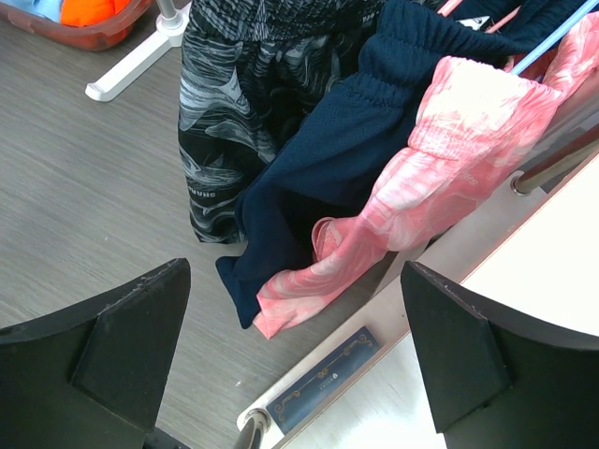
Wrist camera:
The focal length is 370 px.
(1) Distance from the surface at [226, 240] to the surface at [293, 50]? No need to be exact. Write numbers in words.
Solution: Three hundred forty-five millimetres.
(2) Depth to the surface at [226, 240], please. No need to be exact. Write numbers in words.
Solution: Five hundred one millimetres.
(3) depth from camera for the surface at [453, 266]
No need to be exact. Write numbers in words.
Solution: Four hundred seventy-seven millimetres.
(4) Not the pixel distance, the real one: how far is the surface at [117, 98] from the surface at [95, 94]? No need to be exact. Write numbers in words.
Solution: Thirty-four millimetres.
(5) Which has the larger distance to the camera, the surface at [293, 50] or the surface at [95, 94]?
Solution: The surface at [95, 94].
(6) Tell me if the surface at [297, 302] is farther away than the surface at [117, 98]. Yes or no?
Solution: No.
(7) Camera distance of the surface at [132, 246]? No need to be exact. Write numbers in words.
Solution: Five hundred thirty-eight millimetres.
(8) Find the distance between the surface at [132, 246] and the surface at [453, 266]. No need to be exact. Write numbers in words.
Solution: Four hundred fifty-two millimetres.
